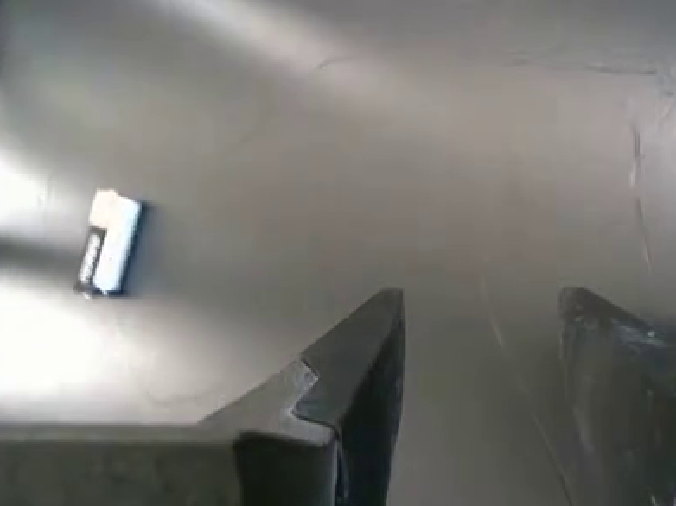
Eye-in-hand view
> Camera distance of the silvery-white battery at <116, 211> in inches? Return JSON.
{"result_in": 10}
> Quick check: the silvery-white battery at <116, 211> wider than 1.7 inches? Return JSON.
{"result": false}
